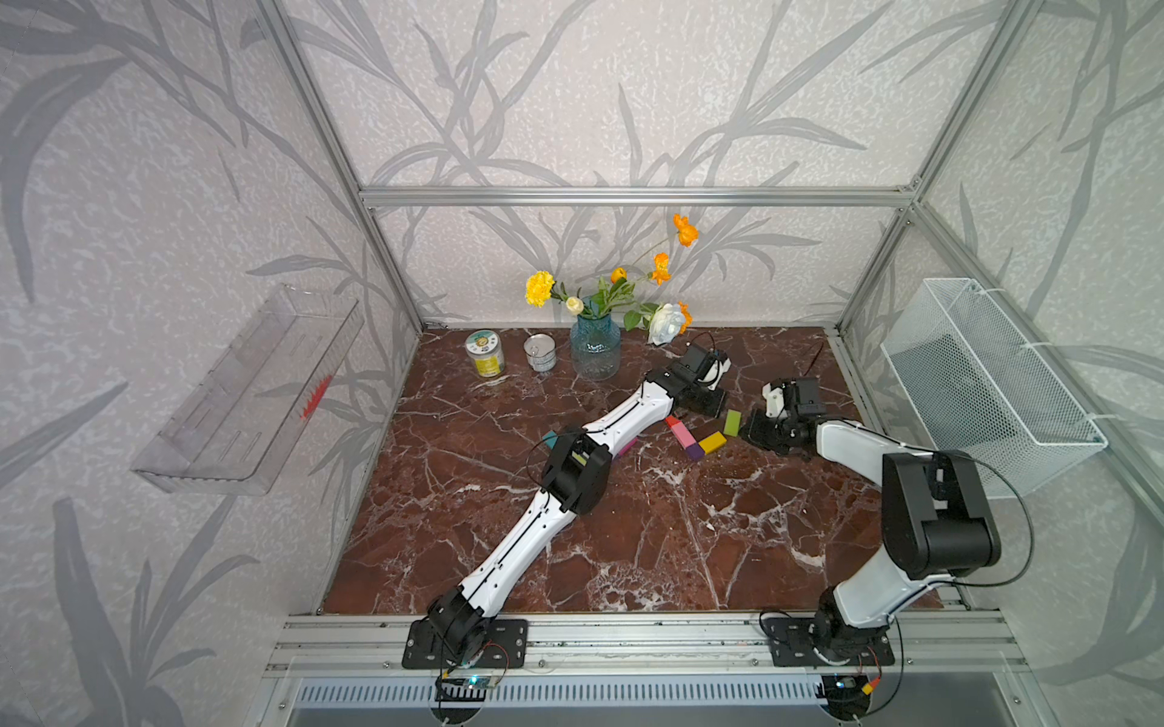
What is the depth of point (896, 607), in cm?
58.1
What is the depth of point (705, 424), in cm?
103.6
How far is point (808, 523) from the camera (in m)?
0.888
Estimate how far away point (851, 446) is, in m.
0.618
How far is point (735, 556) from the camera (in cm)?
84.6
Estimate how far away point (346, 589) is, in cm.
81.9
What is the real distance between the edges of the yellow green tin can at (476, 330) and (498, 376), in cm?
12.4
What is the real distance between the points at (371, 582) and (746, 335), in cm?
102.2
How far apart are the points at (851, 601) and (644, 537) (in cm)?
36.4
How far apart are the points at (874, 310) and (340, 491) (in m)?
1.328
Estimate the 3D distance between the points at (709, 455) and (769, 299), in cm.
49.5
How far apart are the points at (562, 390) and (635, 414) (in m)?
0.387
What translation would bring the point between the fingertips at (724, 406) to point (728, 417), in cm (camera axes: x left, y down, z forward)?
-0.7, 2.5, -0.4
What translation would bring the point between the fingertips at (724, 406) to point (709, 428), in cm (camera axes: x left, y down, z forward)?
3.8, 5.0, -0.7
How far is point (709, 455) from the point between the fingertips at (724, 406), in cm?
12.5
